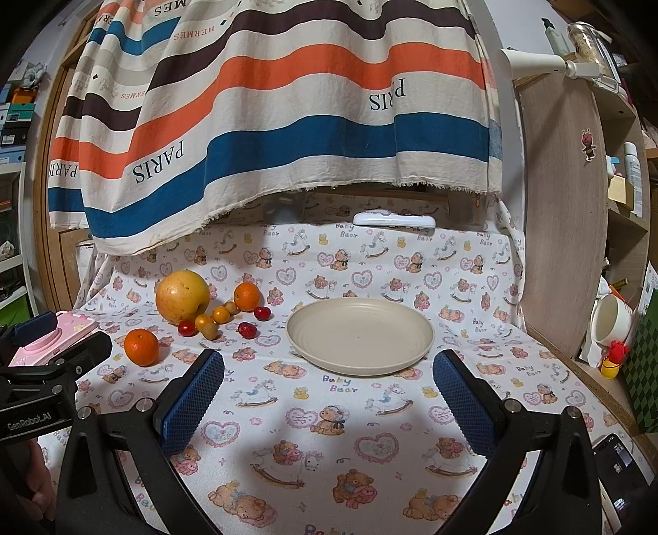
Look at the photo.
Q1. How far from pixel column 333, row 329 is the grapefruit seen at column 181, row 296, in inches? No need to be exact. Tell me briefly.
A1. 9 inches or so.

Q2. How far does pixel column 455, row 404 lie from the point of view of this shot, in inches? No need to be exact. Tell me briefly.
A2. About 3 inches.

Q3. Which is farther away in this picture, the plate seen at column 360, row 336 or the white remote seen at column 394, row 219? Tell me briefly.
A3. The white remote is further.

